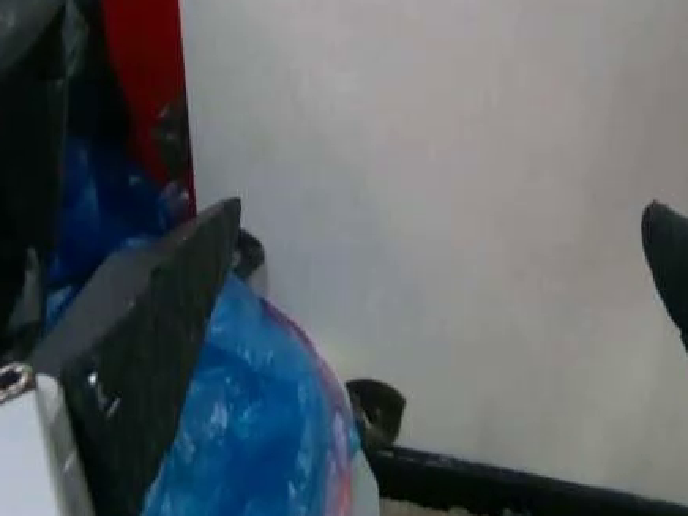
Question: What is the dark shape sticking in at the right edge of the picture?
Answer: Probably a black gripper finger

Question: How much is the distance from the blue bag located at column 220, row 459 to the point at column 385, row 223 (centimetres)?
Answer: 18.8

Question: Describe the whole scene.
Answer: A large, plain off-white surface fills most of the view, with a black strip along its lower edge. The left side is crowded with dark and blue plastic, a red panel and a white object in the bottom corner. Dark gripper fingers reach in from the left and right, and the picture is somewhat blurry.

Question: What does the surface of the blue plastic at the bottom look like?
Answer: It is shiny and crinkled, with pale highlights where it catches the light.

